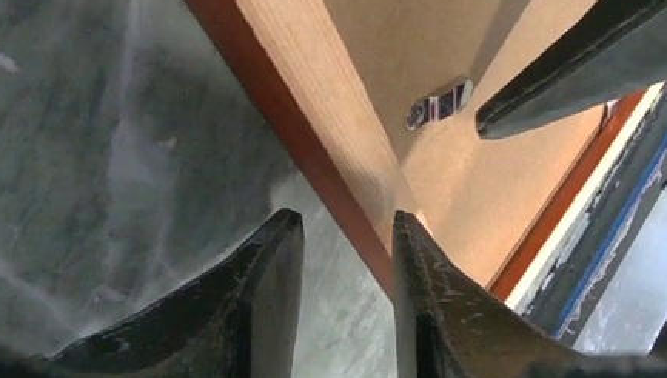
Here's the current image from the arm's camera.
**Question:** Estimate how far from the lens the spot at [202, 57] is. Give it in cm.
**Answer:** Its depth is about 12.3 centimetres.

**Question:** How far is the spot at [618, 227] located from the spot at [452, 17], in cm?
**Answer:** approx 28.9 centimetres

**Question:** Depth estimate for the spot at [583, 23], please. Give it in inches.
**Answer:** The depth is 5.7 inches.

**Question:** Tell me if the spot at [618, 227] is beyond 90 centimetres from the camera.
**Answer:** Nope.

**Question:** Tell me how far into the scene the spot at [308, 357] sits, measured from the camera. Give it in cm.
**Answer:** About 20.0 centimetres from the camera.

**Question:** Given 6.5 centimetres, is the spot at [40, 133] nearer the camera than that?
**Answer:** Nope.

